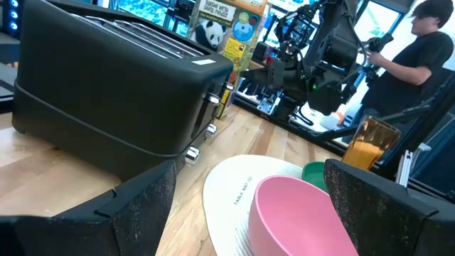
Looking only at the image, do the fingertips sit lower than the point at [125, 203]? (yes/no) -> No
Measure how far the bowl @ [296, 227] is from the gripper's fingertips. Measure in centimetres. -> 25.5
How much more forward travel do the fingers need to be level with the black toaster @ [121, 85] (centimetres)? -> 14.4
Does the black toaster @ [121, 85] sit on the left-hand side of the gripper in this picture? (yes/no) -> Yes
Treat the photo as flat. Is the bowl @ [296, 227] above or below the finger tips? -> Below
